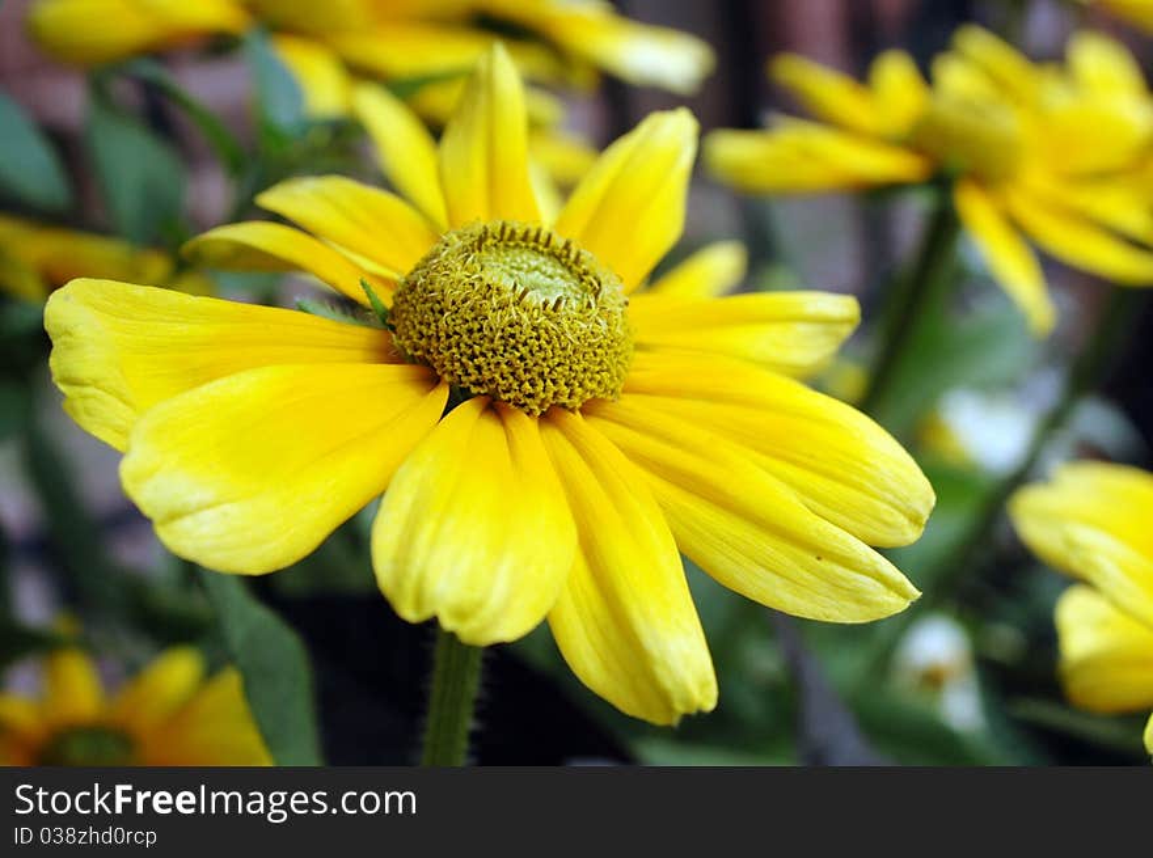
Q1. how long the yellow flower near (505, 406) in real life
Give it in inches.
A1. 3.2

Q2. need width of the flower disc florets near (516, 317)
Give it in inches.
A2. 0.9

